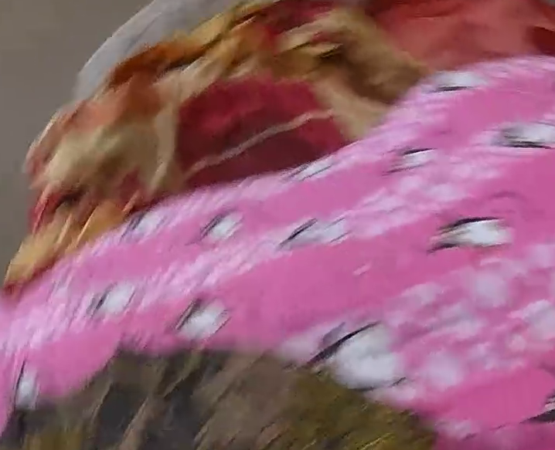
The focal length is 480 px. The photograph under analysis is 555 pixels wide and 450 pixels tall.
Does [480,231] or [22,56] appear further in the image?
[22,56]

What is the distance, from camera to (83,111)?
78.1cm

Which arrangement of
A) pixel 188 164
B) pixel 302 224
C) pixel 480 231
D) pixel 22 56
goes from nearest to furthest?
pixel 480 231 < pixel 302 224 < pixel 188 164 < pixel 22 56

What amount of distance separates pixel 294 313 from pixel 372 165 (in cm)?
20.0

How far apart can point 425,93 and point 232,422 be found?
37.1 cm

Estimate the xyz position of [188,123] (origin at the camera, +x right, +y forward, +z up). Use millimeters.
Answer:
(-141, 777, 174)

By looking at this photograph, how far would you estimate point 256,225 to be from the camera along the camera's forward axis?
428mm

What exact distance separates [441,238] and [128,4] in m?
1.127

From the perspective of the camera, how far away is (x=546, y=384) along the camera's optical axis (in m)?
0.191

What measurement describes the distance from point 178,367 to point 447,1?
818 millimetres

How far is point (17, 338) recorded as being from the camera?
422 mm

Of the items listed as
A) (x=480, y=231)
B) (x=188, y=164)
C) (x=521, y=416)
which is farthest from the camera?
(x=188, y=164)

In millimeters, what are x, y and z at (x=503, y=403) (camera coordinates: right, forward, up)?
(110, 198, -77)

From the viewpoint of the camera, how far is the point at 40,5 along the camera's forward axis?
1104 mm

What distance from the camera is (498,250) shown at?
259 millimetres

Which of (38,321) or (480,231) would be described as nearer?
(480,231)

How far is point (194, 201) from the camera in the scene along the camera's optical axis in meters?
0.542

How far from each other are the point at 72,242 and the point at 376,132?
399 millimetres

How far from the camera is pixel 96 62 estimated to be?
3.231ft

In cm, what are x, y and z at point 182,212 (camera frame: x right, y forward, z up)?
(-10.2, 52.0, 1.6)

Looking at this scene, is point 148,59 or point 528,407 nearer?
point 528,407

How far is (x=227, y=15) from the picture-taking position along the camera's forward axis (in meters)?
0.855

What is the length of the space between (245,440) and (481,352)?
0.133m
